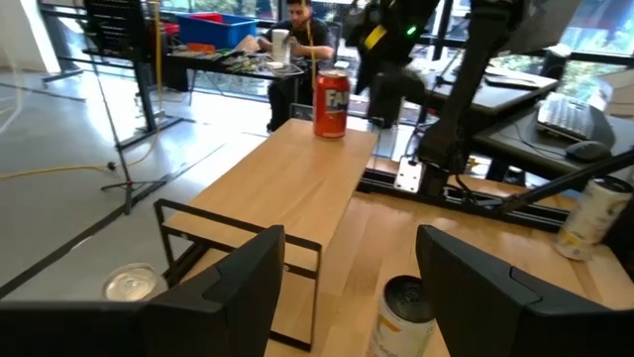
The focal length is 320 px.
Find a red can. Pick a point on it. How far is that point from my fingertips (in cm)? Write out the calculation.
Where the fingertips would meet: at (349, 238), depth ≈ 11.0 cm
Red can: at (331, 98), depth ≈ 56.6 cm
Ahead = object depth - fingertip depth = 56.6 - 11.0 = 45.6 cm
Right of the fingertips ≈ 1.0 cm
Down from the fingertips ≈ -16.6 cm
Total distance = sqrt(ahead^2 + right^2 + down^2) = sqrt(45.6^2 + 1.0^2 + (-16.6)^2) = 48.5 cm
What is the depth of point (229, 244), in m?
0.361
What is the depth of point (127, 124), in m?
2.980
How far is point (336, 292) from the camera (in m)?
0.495
